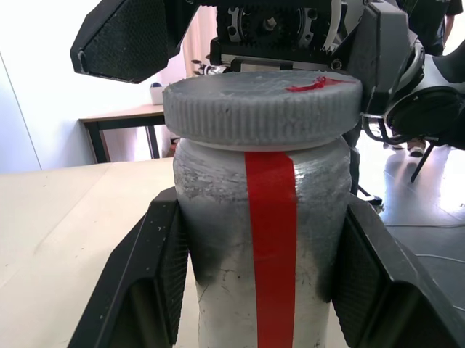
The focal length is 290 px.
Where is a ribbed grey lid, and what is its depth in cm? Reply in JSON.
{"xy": [243, 109], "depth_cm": 5.6}
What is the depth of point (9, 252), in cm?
36.0
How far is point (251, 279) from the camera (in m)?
0.070
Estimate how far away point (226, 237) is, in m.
0.067
